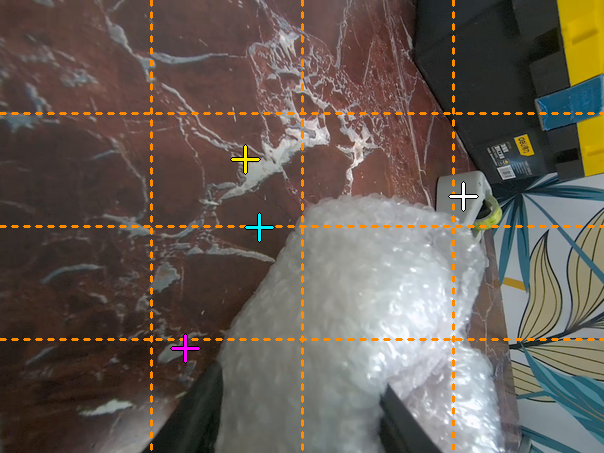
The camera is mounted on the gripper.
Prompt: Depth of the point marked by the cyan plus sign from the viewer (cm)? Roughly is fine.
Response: 15

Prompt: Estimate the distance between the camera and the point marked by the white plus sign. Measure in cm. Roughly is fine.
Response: 33

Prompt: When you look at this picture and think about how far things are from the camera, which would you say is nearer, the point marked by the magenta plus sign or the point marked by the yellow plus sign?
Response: point marked by the magenta plus sign

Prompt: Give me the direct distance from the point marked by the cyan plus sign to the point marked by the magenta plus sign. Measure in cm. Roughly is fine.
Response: 7

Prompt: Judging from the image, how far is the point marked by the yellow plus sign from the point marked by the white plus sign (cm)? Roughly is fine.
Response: 29

